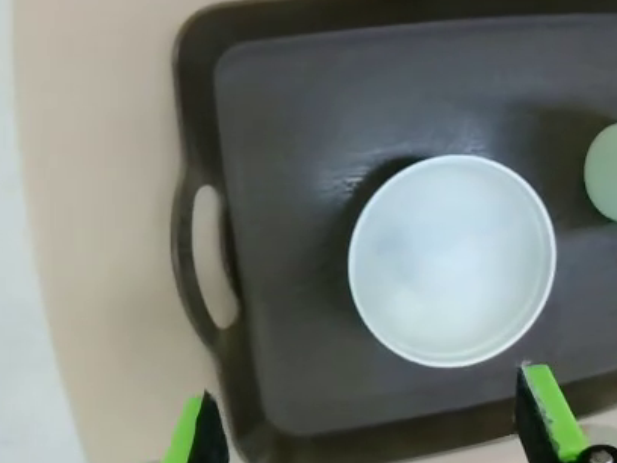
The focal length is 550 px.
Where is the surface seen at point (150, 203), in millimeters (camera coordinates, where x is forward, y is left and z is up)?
(322, 96, 16)

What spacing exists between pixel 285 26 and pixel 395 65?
0.073 meters

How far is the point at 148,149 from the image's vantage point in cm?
31.7

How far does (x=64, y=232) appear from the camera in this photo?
317 mm

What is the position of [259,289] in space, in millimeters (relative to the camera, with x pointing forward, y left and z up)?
(337, 30, -36)

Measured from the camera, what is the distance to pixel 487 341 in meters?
0.335

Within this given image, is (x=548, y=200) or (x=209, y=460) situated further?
(x=548, y=200)

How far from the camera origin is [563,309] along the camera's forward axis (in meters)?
0.366

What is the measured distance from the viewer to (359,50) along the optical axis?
0.324 m

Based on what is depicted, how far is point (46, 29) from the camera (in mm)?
298

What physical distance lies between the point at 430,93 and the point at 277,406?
0.225m

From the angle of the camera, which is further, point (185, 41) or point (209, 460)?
point (185, 41)

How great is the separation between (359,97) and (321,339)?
154 millimetres

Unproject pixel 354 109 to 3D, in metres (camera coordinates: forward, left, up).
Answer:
(0.330, -0.028, 0.074)

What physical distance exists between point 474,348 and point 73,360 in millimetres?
258

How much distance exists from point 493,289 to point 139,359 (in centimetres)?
22.9

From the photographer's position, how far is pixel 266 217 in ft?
1.089

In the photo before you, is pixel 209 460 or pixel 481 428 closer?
pixel 209 460

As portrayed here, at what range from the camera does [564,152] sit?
35.2 centimetres

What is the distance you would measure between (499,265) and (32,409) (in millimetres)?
365

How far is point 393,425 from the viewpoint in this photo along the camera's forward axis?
35.7cm
